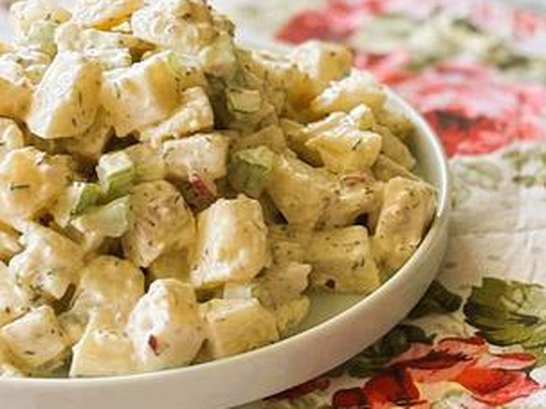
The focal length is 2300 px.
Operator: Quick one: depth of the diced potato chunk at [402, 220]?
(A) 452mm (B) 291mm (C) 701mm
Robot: (C) 701mm
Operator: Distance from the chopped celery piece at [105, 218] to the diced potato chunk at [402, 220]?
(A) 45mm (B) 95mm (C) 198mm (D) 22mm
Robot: (B) 95mm
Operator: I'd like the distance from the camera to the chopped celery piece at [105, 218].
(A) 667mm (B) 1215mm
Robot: (A) 667mm
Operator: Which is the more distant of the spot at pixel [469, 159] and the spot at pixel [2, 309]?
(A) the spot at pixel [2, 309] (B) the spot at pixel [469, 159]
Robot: (B) the spot at pixel [469, 159]
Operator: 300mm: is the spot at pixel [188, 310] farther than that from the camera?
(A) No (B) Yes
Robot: (B) Yes
